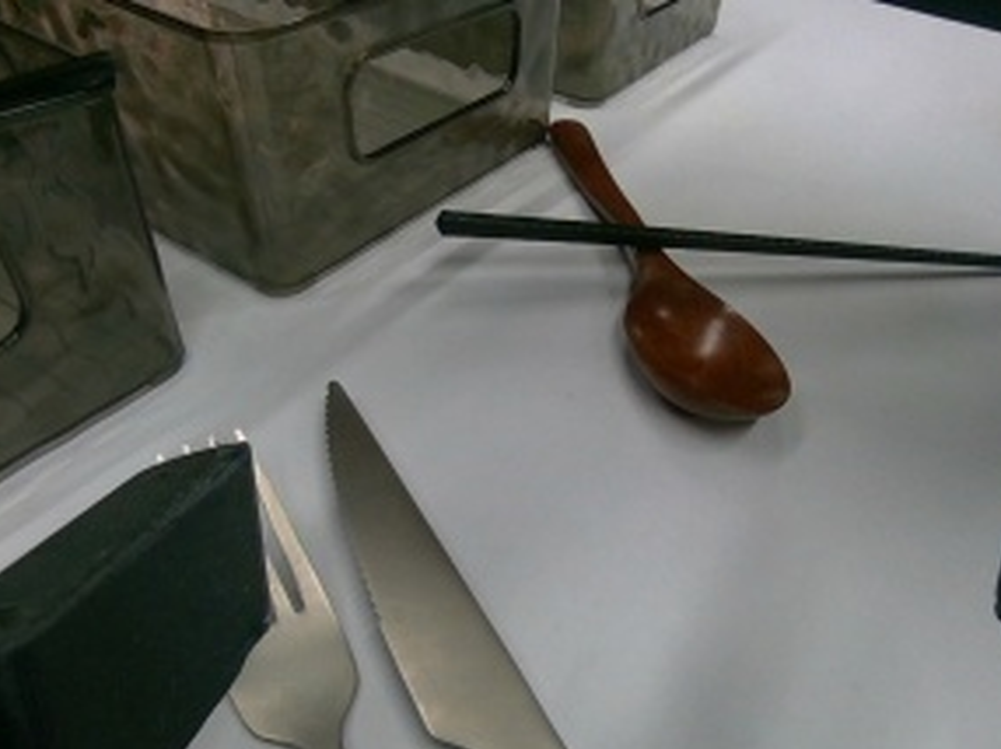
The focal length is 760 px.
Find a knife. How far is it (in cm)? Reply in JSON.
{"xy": [484, 715], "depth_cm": 14.7}
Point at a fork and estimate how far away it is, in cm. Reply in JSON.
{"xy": [292, 691], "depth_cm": 14.8}
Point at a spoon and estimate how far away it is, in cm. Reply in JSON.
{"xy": [708, 362], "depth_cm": 20.7}
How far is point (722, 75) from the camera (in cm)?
38.6
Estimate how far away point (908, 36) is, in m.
0.455
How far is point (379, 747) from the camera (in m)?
0.144
